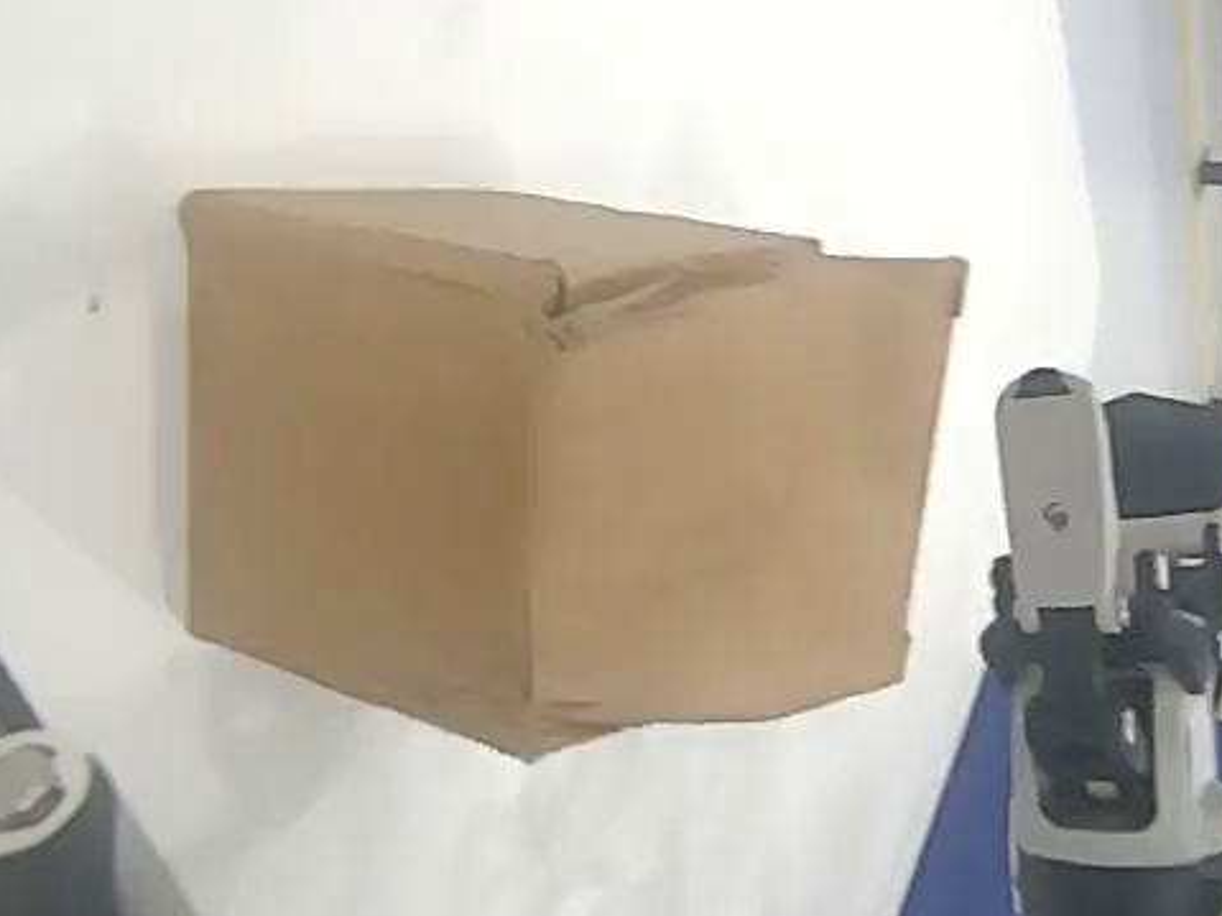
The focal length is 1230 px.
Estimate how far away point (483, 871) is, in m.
0.319
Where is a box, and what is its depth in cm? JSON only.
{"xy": [521, 470], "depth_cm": 17.0}
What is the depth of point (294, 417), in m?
0.192
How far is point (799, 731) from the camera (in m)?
0.486
